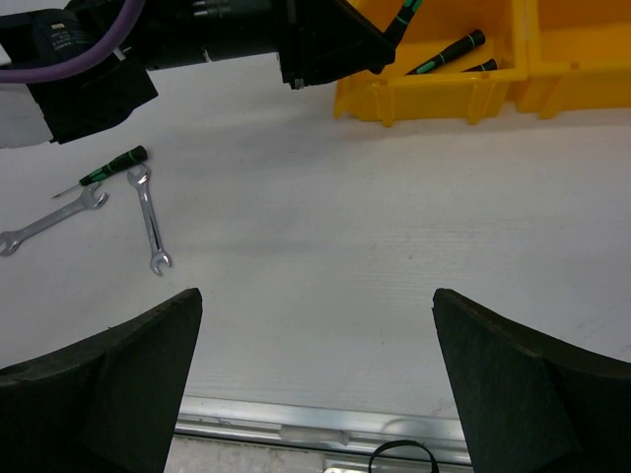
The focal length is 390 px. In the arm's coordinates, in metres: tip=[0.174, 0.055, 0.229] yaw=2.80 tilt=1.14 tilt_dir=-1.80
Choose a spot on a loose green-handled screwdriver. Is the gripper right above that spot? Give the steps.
Loose green-handled screwdriver: pixel (113, 165)
Going straight down, the gripper lands at: (377, 330)
Offset right in the picture ≈ -0.316 m
Offset up in the picture ≈ 0.207 m
Picture right, in the arm's axes = (cos(yaw), sin(yaw)) = (cos(2.80), sin(2.80)) = (-0.942, 0.335)
Picture up, in the arm's axes = (-sin(yaw), cos(yaw)) = (-0.335, -0.942)
Move = offset right · picture right + offset up · picture up = -0.316 · (-0.942, 0.335) + 0.207 · (-0.335, -0.942) = (0.228, -0.301) m
Goal = tip + move = (0.174, 0.055) + (0.228, -0.301) = (0.402, -0.246) m
Distance to move = √(0.228² + (-0.301)²) = 0.378 m
Lined up (within 0.02 m)? 0.378 ≥ 0.02, so no
